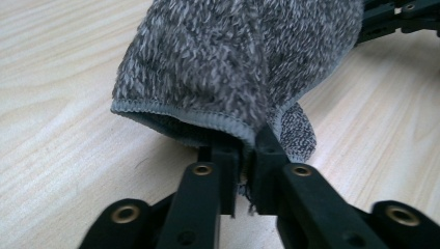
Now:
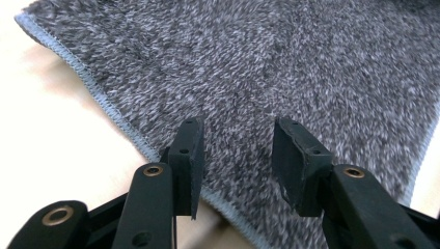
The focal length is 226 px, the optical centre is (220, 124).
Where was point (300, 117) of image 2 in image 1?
hidden
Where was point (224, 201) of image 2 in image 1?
hidden
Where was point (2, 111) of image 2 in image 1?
out of view
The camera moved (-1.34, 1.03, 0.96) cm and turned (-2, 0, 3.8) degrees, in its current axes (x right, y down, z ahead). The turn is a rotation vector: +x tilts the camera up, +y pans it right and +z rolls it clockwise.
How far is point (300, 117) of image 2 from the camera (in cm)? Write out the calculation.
In image 1: hidden, so can't triangulate
Estimated depth ≈ 11.4 cm
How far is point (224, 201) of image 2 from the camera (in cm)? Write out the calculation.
In image 1: hidden, so can't triangulate
Estimated depth ≈ 8.9 cm
